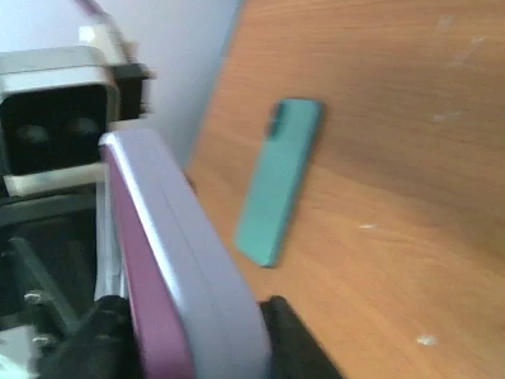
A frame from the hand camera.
Q1. From fingertips to the lilac case located at (202, 335), what's the distance? Reply in plain English.
A1. Something like 3 centimeters.

Q2. What is the depth gap between the gripper fingertips and the teal phone located at (295, 123), along the approach direction only? Reply in plain English.
A2. Roughly 32 centimeters ahead of the tips.

Q3. How far sideways must you move the gripper to be aligned with the teal phone located at (295, 123)? Reply in plain English.
A3. Roughly 9 centimeters to the right.

